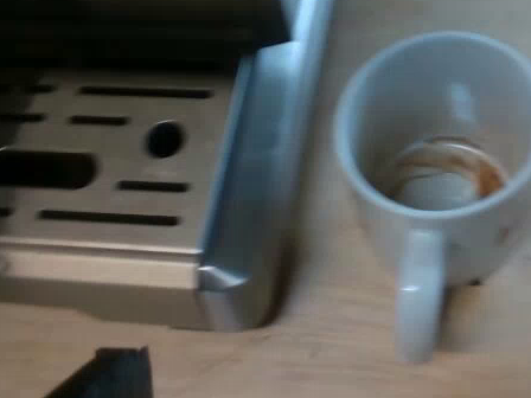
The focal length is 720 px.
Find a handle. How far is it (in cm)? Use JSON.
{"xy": [423, 265], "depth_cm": 27.6}
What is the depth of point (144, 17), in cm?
35.7
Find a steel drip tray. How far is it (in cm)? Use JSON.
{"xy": [126, 197], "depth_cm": 33.4}
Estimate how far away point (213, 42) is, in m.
0.360
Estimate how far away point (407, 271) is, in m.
0.276
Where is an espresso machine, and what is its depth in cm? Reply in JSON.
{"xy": [139, 61], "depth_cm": 36.4}
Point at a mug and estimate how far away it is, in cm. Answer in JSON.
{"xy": [460, 88], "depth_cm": 33.0}
